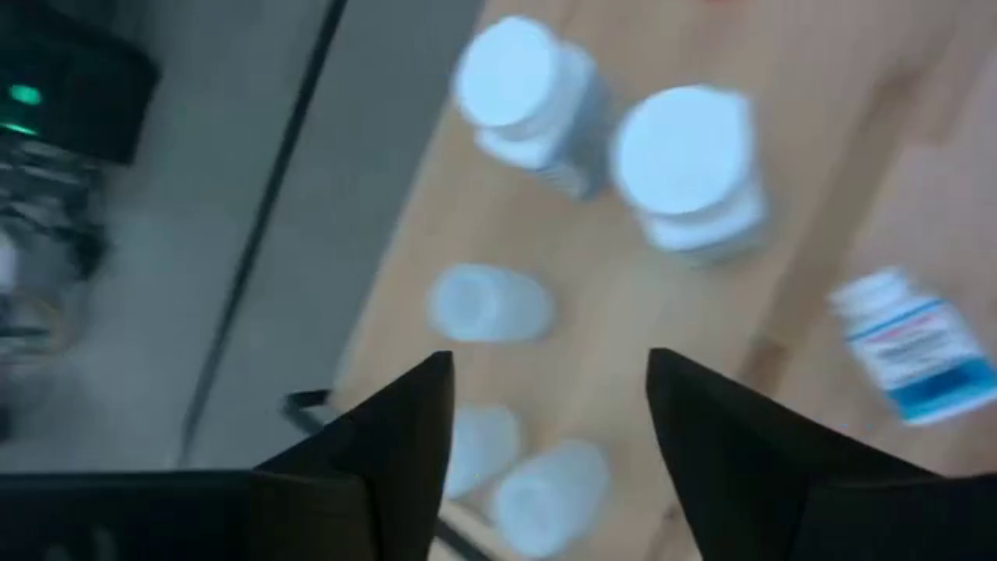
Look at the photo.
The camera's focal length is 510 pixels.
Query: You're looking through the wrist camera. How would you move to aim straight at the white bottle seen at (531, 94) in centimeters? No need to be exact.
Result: left 0 / up 6
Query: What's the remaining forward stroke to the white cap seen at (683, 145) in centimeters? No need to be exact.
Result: 5
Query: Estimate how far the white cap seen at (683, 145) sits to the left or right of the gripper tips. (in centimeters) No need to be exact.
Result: right 4
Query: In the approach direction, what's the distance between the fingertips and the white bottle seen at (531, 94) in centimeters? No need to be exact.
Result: 9
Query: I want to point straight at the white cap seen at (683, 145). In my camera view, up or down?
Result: up
